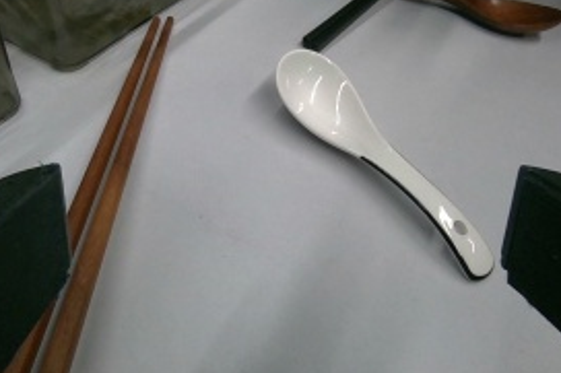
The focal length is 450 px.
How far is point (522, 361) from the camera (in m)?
0.16
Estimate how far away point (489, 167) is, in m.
0.23
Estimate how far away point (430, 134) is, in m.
0.24
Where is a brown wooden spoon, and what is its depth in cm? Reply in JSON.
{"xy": [514, 17], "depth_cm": 31.3}
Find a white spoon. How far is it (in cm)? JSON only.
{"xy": [316, 89], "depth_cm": 22.5}
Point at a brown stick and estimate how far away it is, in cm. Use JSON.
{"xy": [54, 365], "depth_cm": 12.7}
